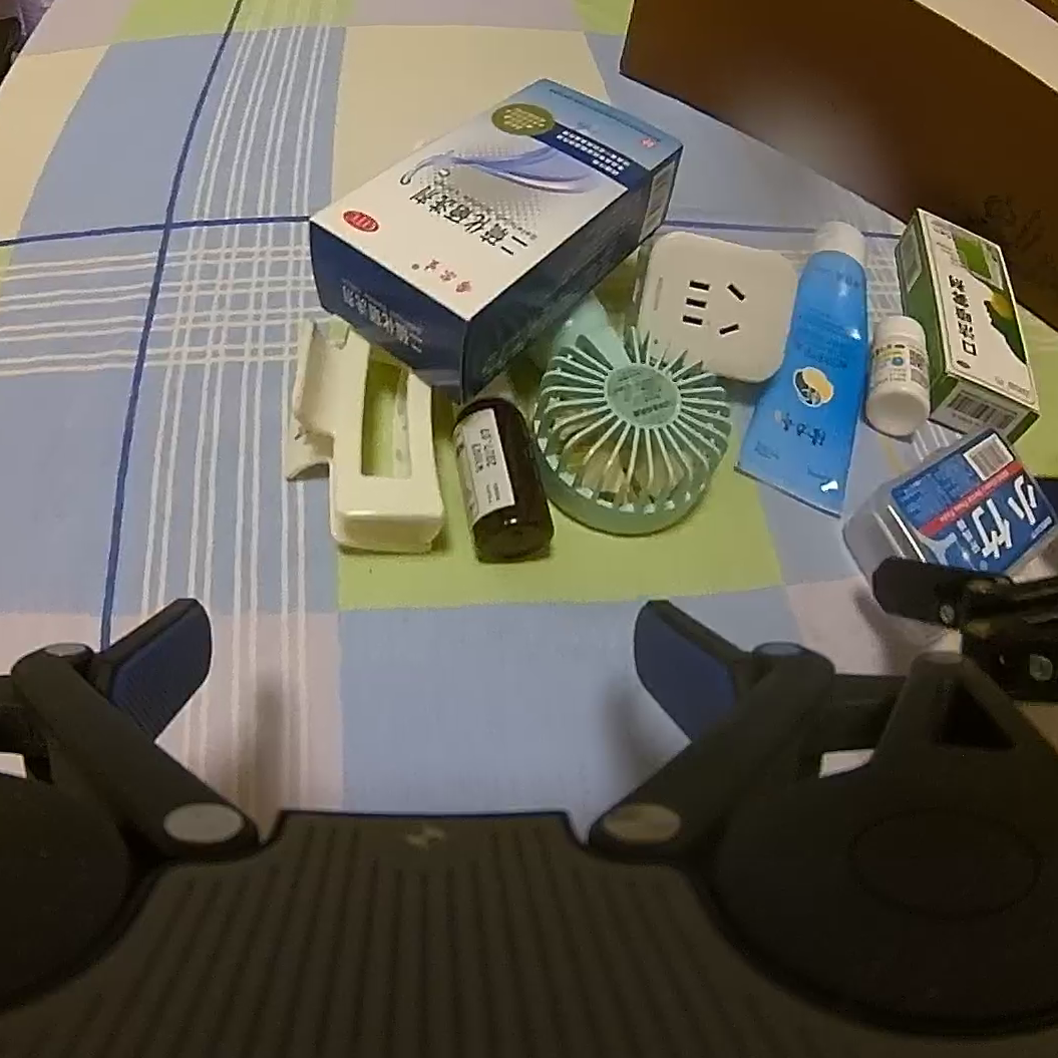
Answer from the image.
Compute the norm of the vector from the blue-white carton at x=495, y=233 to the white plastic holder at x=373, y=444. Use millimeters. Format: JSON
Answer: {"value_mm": 70}
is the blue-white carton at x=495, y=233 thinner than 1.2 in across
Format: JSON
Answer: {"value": false}
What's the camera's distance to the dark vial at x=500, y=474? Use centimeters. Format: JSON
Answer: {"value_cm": 21}
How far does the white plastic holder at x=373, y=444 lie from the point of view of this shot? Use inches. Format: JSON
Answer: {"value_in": 9}
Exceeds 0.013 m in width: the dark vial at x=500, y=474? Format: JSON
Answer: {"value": true}
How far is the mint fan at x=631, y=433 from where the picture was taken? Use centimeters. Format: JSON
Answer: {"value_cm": 21}
